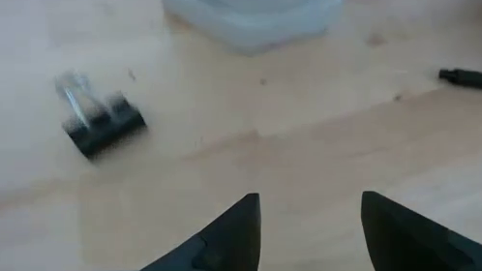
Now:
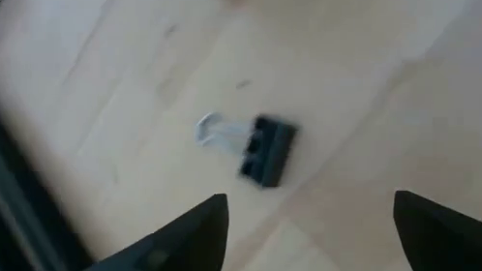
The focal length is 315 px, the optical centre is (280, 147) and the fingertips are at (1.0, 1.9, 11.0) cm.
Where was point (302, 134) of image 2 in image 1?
[148, 134]
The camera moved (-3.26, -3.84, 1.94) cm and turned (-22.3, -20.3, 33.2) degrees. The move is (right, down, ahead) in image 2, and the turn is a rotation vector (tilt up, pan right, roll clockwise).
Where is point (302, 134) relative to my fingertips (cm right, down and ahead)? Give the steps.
Match in image 1: (148, 134)
Lens distortion: small
With the camera's turn undone = (148, 134) rotated by (22.3, 20.3, -33.2) degrees = (238, 59)
Parallax in y = 59 - 134 = -75 px
Pixels from centre = 59 - 147 = -88 px
Depth = (focal length × move down - pixels from centre × move ahead) / parallax = (315 × (-3.84) - (-88) × 1.94) / (-75) = (-1209.6 - (-170.72)) / (-75) = -1038.88 / (-75) = 13.9 cm
Right of the camera = (x - centre x) × depth / focal length = (302 - 280) × 13.9 / 315 = 1.0 cm
Down from the camera = (y - centre y) × depth / focal length = (134 - 147) × 13.9 / 315 = -0.6 cm
Offset = (right, down, depth) - fingertips = (1.0, -0.6, 13.9) - (1.0, 1.9, 11.0) = (0.0, -2.5, 2.9) cm
Between the fingers? no
